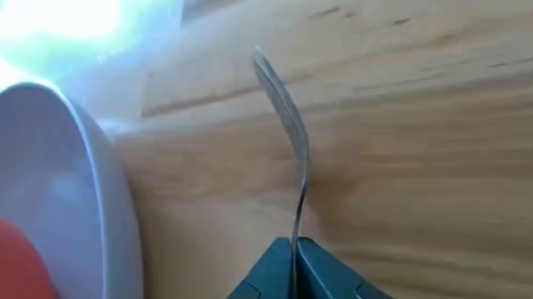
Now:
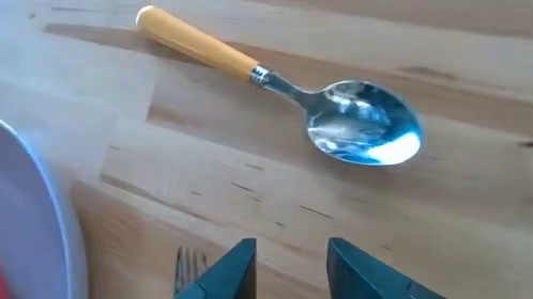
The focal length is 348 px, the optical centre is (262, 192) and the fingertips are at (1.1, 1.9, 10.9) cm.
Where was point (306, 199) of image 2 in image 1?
out of view
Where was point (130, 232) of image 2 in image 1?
[182, 159]
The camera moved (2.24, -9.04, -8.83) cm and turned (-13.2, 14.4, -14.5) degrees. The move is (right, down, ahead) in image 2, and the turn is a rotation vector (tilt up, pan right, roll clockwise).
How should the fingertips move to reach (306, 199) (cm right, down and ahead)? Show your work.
Same point in image 1: out of view, so can't triangulate
Depth by eye: about 19.4 cm
Right of the camera = (x - centre x) * depth / focal length = (306 - 262) * 19.4 / 348 = 2.5 cm
Down from the camera = (y - centre y) * depth / focal length = (199 - 192) * 19.4 / 348 = 0.4 cm
Offset = (right, down, depth) - fingertips = (2.5, 0.4, 19.4) - (1.1, 1.9, 10.9) = (1.4, -1.5, 8.5) cm
If I closed now, would that point be between the fingertips? no
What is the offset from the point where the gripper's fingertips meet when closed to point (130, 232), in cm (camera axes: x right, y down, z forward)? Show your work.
Same point in image 1: (182, 159)
Lens distortion: small
With the camera's turn undone = (182, 159) rotated by (13.2, -14.4, 14.5) degrees = (99, 33)
Parallax in y = 33 - 232 = -199 px
Pixels from centre = 33 - 192 = -159 px
Depth = (focal length * move down - pixels from centre * move ahead) / parallax = (348 * (-9.04) - (-159) * (-8.83)) / (-199) = (-3145.92 - 1403.97) / (-199) = -4549.89 / (-199) = 22.9 cm
Right of the camera = (x - centre x) * depth / focal length = (130 - 262) * 22.9 / 348 = -8.7 cm
Down from the camera = (y - centre y) * depth / focal length = (232 - 192) * 22.9 / 348 = 2.6 cm
Offset = (right, down, depth) - fingertips = (-8.7, 2.6, 22.9) - (1.1, 1.9, 10.9) = (-9.8, 0.7, 12.0) cm
If I closed now, would that point be between the fingertips? no
